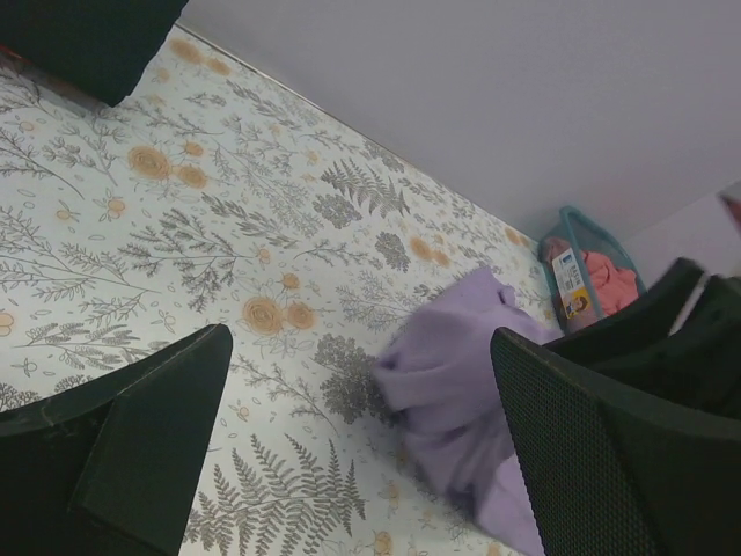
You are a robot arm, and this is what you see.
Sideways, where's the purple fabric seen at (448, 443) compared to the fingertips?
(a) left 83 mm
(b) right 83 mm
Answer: b
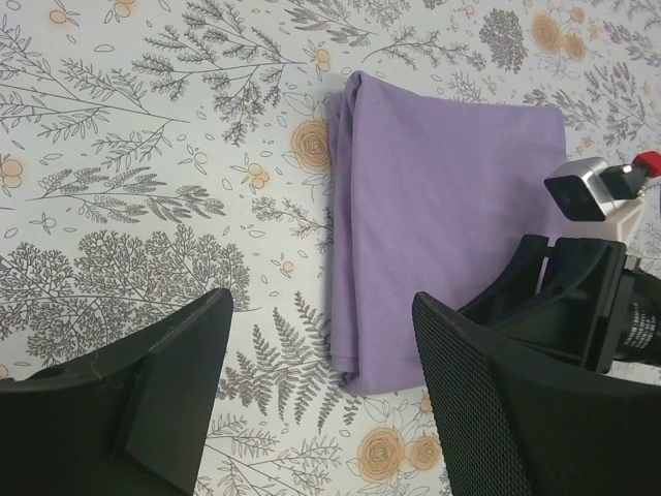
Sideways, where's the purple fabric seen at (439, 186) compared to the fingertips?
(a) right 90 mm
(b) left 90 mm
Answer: a
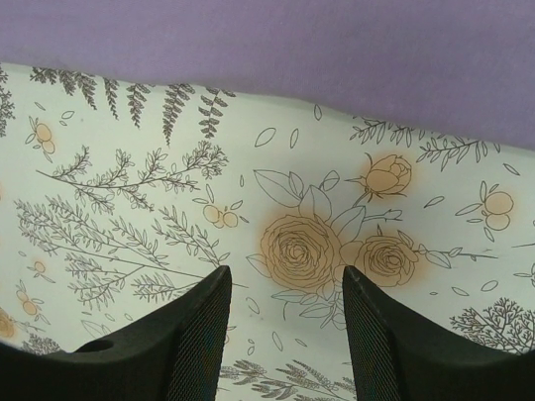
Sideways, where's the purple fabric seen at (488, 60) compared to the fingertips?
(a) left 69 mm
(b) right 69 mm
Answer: b
